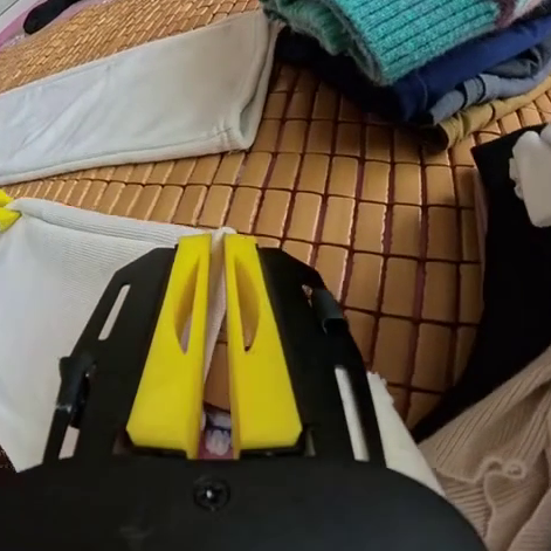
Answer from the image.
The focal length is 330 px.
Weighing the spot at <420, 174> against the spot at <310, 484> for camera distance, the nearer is the spot at <310, 484>.
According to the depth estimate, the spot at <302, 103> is 26 cm from the camera.
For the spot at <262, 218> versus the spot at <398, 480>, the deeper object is the spot at <262, 218>.
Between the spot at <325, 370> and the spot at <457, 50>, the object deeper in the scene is the spot at <457, 50>.
